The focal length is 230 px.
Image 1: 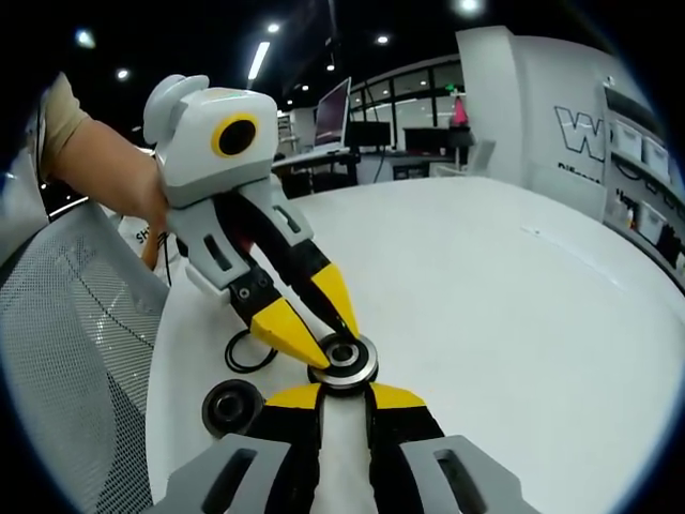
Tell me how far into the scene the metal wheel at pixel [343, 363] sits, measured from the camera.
Around 0.122 m
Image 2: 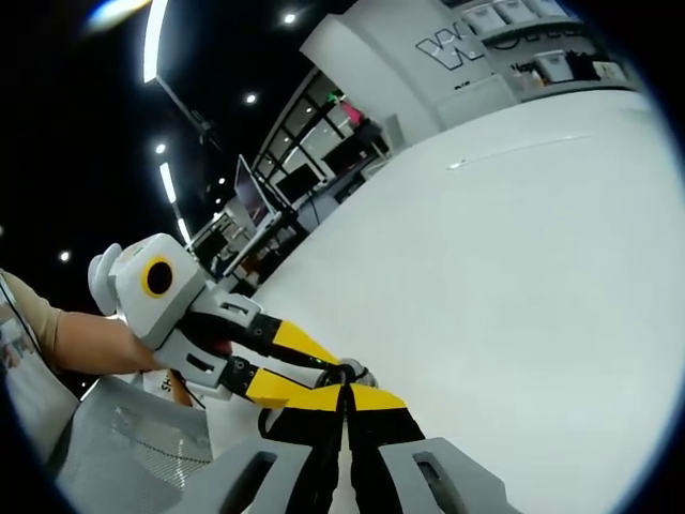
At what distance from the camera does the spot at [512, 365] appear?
Around 0.087 m
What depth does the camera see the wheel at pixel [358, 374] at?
Around 0.131 m
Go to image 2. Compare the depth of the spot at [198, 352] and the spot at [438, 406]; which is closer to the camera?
The spot at [438, 406]
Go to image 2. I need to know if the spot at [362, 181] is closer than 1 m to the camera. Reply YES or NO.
NO
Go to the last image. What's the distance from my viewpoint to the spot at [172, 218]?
Around 3.010 m
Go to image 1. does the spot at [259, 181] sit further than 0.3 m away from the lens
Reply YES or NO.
NO
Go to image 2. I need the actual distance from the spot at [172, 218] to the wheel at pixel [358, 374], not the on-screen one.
Around 4.259 m
